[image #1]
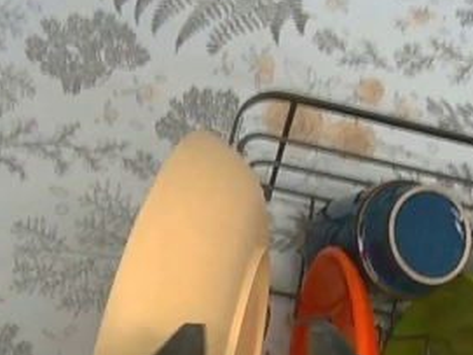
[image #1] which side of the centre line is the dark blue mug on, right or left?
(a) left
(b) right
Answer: (b) right
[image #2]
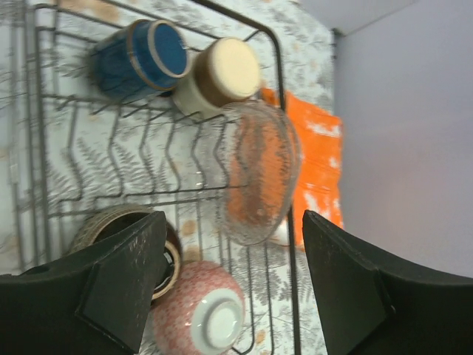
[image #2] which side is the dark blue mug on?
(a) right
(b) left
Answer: (b) left
